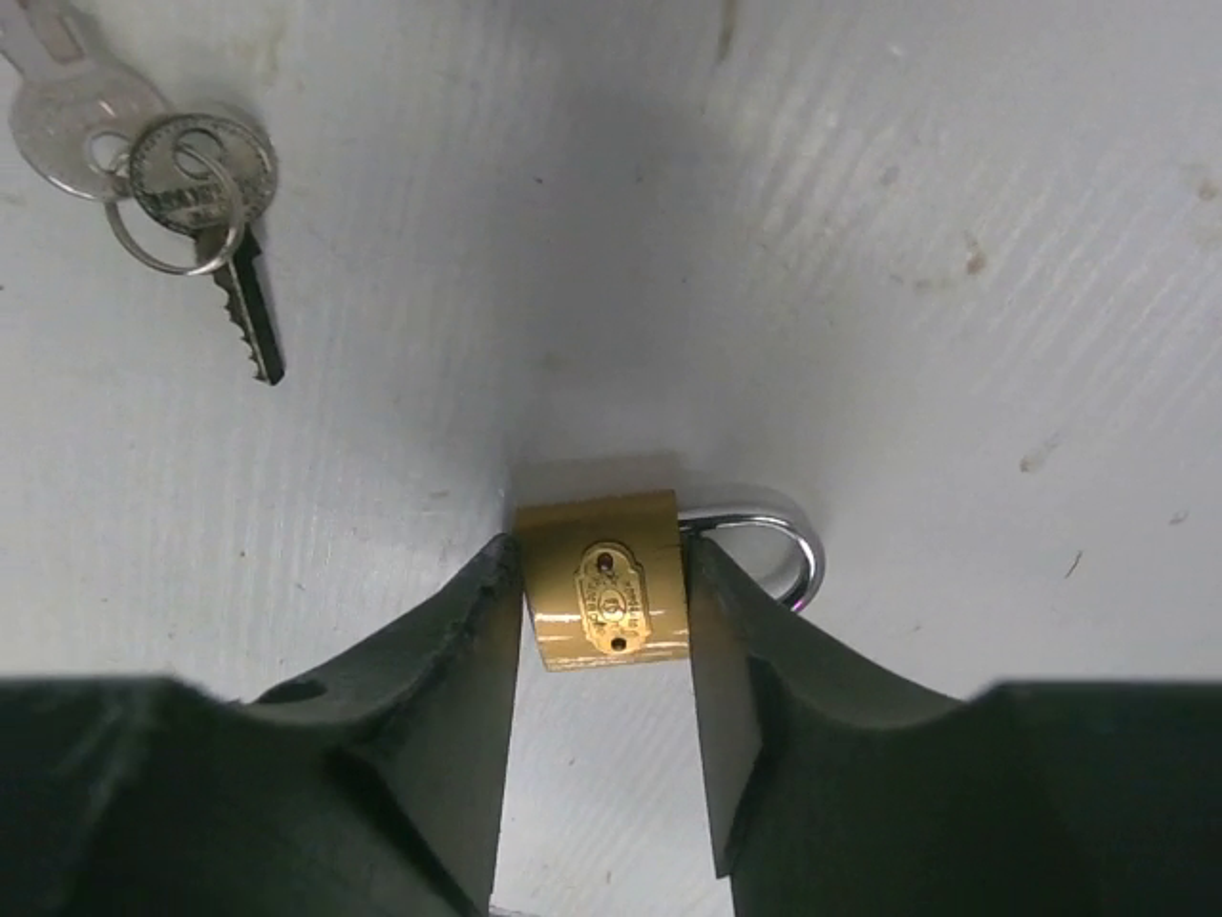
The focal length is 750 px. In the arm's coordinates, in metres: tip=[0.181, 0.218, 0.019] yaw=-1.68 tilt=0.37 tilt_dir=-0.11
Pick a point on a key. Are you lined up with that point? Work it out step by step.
Key: pixel (79, 100)
Spot straight below the gripper: (606, 551)
Offset right in the image ≈ -0.078 m
Offset up in the image ≈ 0.082 m
Image right, in the arm's axes = (cos(yaw), sin(yaw)) = (cos(-1.68), sin(-1.68)) = (-0.109, -0.994)
Image up, in the arm's axes = (-sin(yaw), cos(yaw)) = (0.994, -0.109)
Move = offset right * image right + offset up * image up = -0.078 * (-0.109, -0.994) + 0.082 * (0.994, -0.109) = (0.090, 0.069) m
Target = tip + move = (0.181, 0.218) + (0.090, 0.069) = (0.271, 0.287) m
Length of the move = sqrt(0.090^2 + 0.069^2) = 0.113 m
Lined up (within 0.02 m)? 0.113 >= 0.02, so no
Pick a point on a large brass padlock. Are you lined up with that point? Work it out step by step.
Large brass padlock: pixel (600, 558)
Spot straight below the gripper: (606, 551)
Offset right in the image ≈ -0.001 m
Offset up in the image ≈ 0.006 m
Image right, in the arm's axes = (cos(yaw), sin(yaw)) = (cos(-1.68), sin(-1.68)) = (-0.109, -0.994)
Image up, in the arm's axes = (-sin(yaw), cos(yaw)) = (0.994, -0.109)
Move = offset right * image right + offset up * image up = -0.001 * (-0.109, -0.994) + 0.006 * (0.994, -0.109) = (0.006, 0.000) m
Target = tip + move = (0.181, 0.218) + (0.006, 0.000) = (0.187, 0.218) m
Length of the move = sqrt(0.006^2 + 0.000^2) = 0.006 m
Lined up (within 0.02 m)? 0.006 < 0.02, so yes
